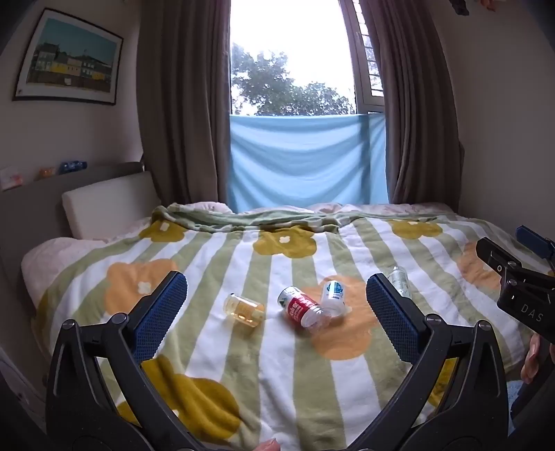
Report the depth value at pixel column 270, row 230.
About 926 mm.

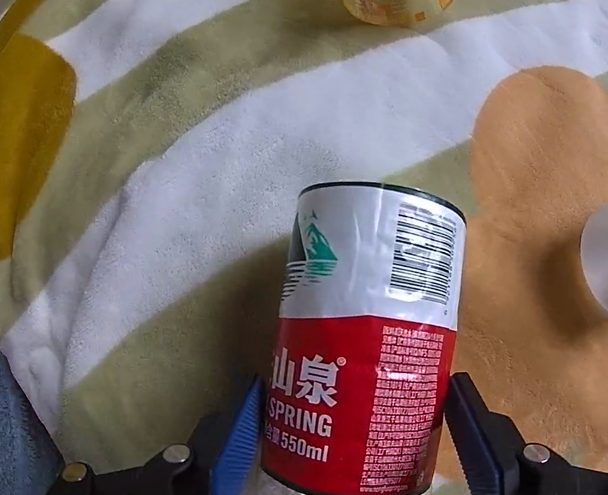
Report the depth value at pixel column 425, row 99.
About 149 mm.

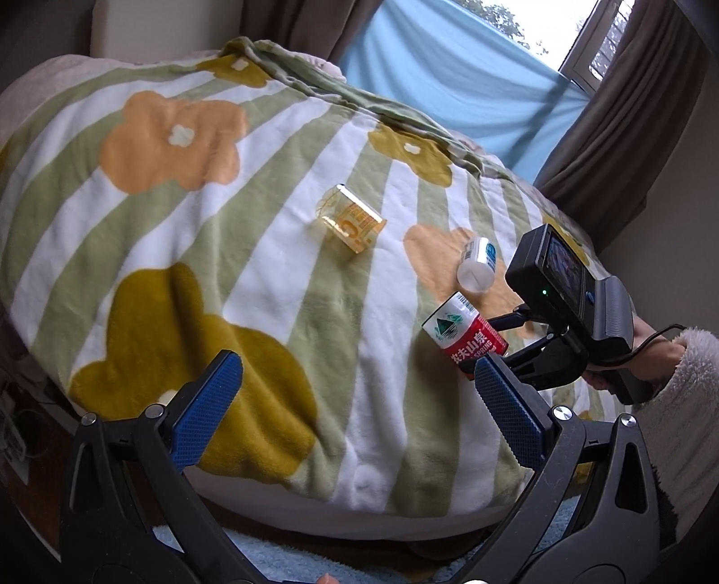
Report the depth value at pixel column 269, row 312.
About 256 mm.

